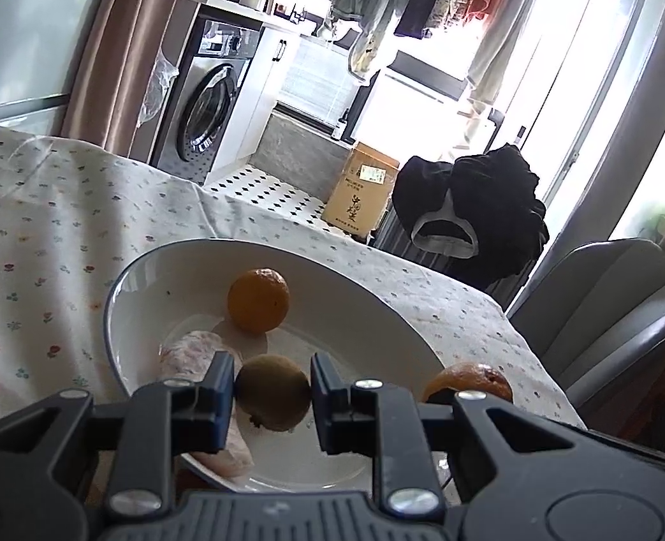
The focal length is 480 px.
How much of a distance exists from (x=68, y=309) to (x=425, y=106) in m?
2.59

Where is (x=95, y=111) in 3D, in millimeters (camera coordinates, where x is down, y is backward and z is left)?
(-396, -1025, 581)

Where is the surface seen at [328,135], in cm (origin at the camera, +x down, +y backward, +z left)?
(-78.5, -269.8, 1.3)

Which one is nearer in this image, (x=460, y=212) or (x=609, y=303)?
(x=609, y=303)

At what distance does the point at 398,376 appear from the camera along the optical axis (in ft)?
0.98

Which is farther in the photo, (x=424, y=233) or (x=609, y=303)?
(x=424, y=233)

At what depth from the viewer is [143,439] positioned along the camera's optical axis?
0.243 ft

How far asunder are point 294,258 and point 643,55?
1434 mm

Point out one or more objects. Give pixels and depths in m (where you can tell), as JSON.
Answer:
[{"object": "clear wrapping", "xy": [192, 358]}, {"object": "smaller round orange mandarin", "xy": [259, 300], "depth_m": 0.280}]

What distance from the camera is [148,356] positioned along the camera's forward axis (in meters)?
0.21

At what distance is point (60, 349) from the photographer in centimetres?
20.4

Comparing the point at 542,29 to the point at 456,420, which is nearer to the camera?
the point at 456,420

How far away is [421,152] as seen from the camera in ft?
8.30

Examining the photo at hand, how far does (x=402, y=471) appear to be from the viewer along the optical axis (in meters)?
0.07

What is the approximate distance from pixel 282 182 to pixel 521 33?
159.1 cm

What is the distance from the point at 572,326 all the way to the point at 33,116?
1.31m

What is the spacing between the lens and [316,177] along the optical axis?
272.7 centimetres

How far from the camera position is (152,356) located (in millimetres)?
217
